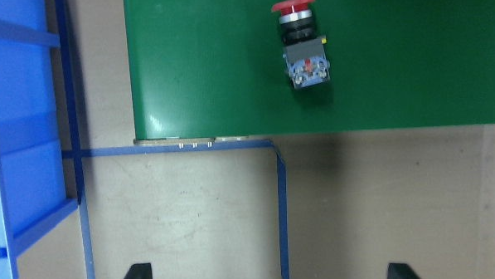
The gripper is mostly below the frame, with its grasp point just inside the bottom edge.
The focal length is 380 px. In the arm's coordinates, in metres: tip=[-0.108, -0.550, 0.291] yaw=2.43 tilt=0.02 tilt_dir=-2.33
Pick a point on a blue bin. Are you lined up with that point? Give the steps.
Blue bin: at (17, 139)
Where the gripper would land: (255, 157)
Gap right in the image ≈ -0.225 m
Gap up in the image ≈ 0.037 m
Image right, in the arm's axes = (cos(yaw), sin(yaw)) = (cos(2.43), sin(2.43)) = (-0.757, 0.653)
Image up, in the arm's axes = (-sin(yaw), cos(yaw)) = (-0.653, -0.757)
Move = gap right × image right + gap up × image up = -0.225 × (-0.757, 0.653) + 0.037 × (-0.653, -0.757) = (0.146, -0.175) m
Target = tip + move = (-0.108, -0.550) + (0.146, -0.175) = (0.038, -0.725) m
Distance to move = √(0.146² + (-0.175)²) = 0.228 m
Lined up (within 0.02 m)? 0.228 ≥ 0.02, so no
